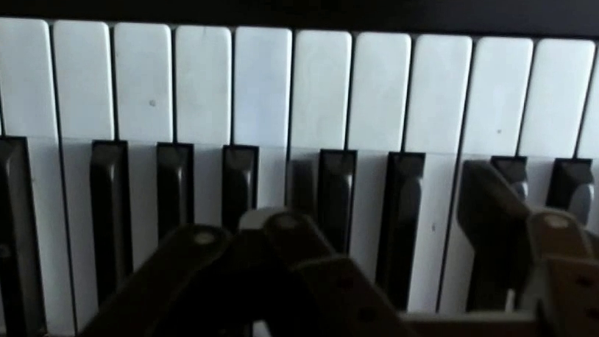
How far is the spot at pixel x=594, y=65 from where the picture was taken? Round it.
Approx. 21 cm.
Which sits further from the lens, the keyboard at x=261, y=84 or the spot at pixel x=259, y=240?
The keyboard at x=261, y=84.
